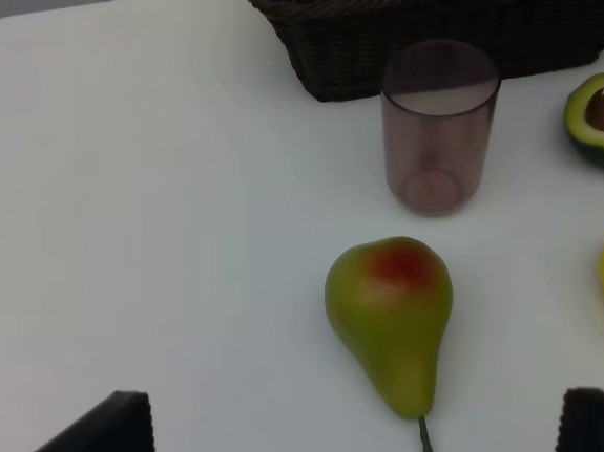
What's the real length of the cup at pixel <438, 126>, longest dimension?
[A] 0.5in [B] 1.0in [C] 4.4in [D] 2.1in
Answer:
C
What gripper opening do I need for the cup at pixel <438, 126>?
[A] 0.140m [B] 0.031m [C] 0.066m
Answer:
C
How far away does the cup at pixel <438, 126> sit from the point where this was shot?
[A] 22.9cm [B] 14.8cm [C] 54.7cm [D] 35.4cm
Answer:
D
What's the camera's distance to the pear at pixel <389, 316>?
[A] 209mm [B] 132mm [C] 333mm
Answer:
C
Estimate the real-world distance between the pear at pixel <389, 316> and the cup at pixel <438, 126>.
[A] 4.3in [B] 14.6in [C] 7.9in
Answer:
A
